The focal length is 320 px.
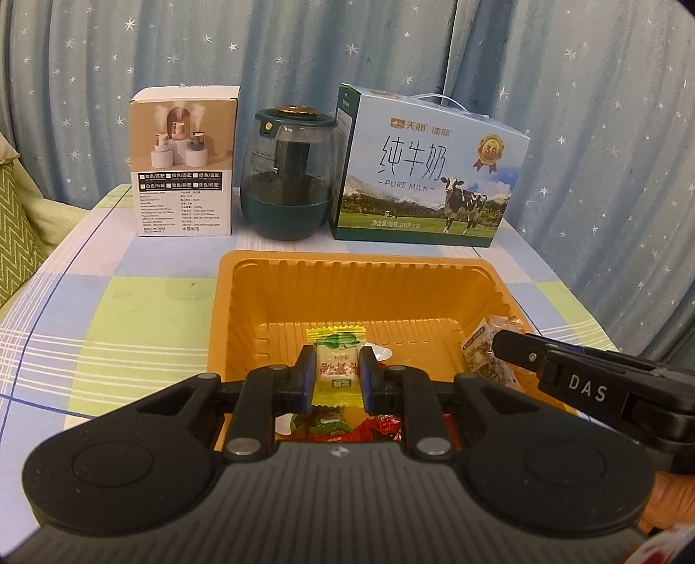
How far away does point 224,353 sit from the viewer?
196 mm

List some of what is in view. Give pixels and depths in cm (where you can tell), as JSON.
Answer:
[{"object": "yellow-green wrapped candy", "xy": [336, 367], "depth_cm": 14.7}, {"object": "white humidifier box", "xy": [179, 158], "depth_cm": 33.4}, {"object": "blue milk carton box", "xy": [426, 169], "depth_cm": 40.8}, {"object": "dark green glass jar", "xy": [291, 173]}, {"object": "small snack packet", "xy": [480, 352], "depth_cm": 28.0}, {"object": "orange plastic tray", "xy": [360, 277], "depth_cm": 29.6}]

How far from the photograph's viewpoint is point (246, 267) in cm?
26.6

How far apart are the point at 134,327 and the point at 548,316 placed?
51.1 centimetres

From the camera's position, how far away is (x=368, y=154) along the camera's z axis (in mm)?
382

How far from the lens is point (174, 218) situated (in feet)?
1.241

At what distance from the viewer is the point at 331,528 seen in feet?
0.129

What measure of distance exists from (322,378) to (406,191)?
33.7cm

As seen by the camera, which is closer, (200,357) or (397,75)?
(200,357)

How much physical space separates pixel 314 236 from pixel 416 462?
0.404 m

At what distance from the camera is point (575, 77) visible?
45.6cm

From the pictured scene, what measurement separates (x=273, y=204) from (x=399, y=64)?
0.340m

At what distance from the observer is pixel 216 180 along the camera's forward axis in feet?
1.198

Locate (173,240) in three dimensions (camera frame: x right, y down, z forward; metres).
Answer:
(-0.217, -0.045, 0.384)

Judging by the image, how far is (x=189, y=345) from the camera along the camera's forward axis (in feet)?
0.880

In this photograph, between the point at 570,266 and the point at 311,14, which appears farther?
the point at 570,266

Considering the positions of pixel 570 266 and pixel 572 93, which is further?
pixel 570 266

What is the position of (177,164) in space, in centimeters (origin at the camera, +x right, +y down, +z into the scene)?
(-19.3, -13.2, 33.8)
